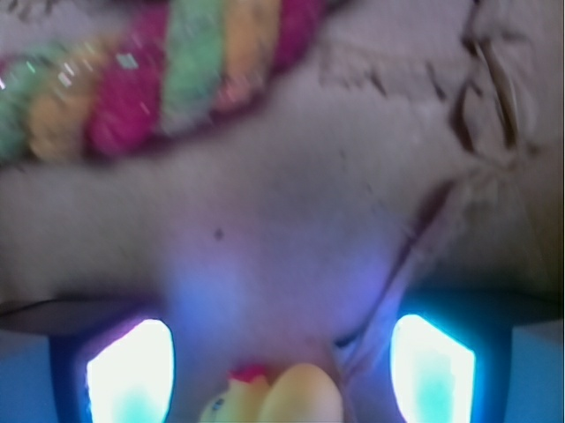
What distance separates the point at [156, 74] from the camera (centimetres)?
4.0 cm
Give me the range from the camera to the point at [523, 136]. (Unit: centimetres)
4.9 cm
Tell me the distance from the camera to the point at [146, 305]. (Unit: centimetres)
6.1 cm
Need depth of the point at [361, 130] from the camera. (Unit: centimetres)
5.2 cm
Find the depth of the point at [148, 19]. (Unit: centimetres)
3.8 cm
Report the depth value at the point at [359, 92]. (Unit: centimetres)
5.1 cm
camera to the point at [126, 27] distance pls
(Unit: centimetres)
4.9 cm
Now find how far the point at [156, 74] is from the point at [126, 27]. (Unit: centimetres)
1.9 cm
